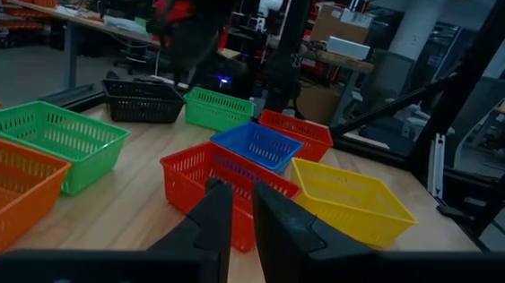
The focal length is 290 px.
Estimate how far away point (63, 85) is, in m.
3.033
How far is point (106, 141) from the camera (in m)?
0.439
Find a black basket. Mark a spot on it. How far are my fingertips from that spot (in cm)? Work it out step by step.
Where the fingertips would meet: at (246, 198), depth: about 11.0 cm
Black basket: at (142, 99), depth: about 57.8 cm
Forward = object depth - fingertip depth = 57.8 - 11.0 = 46.8 cm
Right of the fingertips: about -16.5 cm
Down from the fingertips: about -11.4 cm
Total distance = sqrt(forward^2 + right^2 + down^2) = sqrt(46.8^2 + (-16.5)^2 + (-11.4)^2) = 50.9 cm
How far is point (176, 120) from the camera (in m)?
0.658
